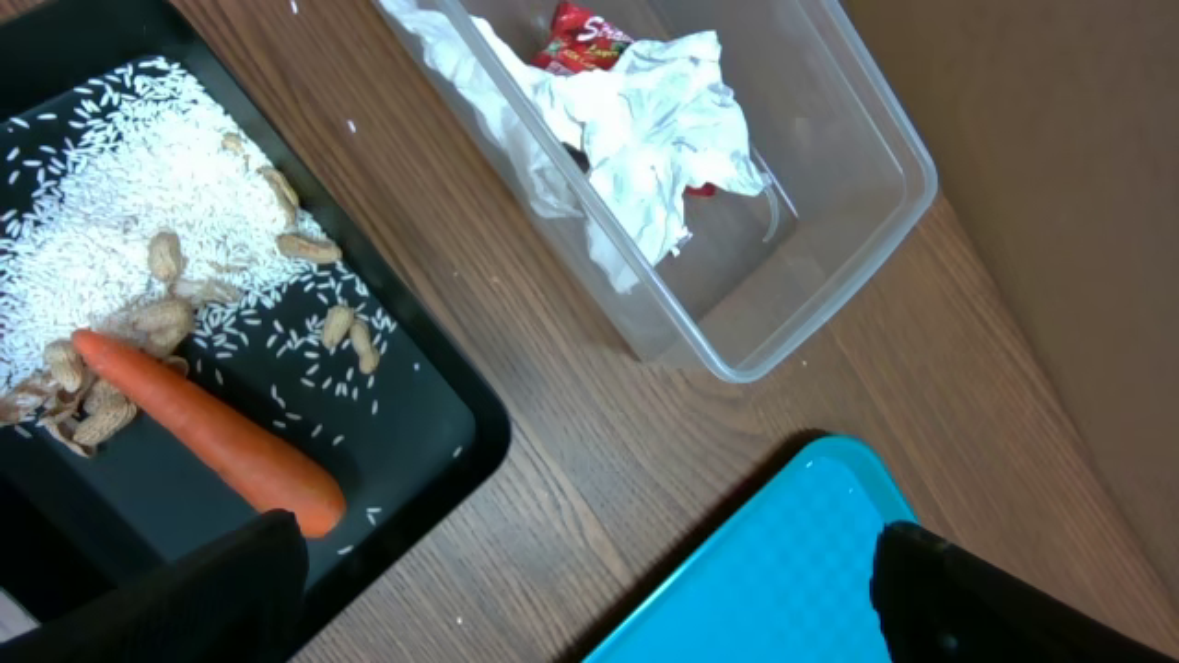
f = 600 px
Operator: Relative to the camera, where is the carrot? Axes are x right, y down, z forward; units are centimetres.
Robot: [-14.7, 5.9, 26.3]
